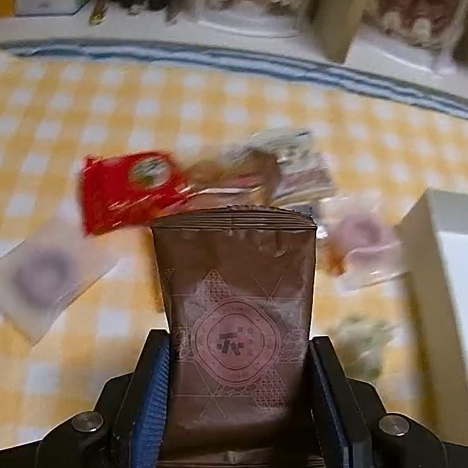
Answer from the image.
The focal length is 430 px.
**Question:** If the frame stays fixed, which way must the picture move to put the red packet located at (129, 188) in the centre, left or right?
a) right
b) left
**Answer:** a) right

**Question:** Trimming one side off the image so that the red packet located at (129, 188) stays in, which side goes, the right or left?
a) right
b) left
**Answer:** a) right

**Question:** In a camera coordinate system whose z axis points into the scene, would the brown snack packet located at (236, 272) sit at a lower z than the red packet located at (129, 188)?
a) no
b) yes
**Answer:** b) yes

